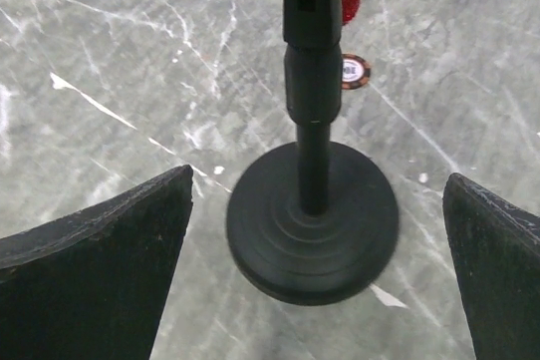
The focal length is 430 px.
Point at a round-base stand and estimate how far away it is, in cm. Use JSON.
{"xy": [308, 256], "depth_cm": 24.6}
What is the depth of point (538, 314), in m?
0.080
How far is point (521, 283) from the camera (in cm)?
8.7
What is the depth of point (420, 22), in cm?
40.7
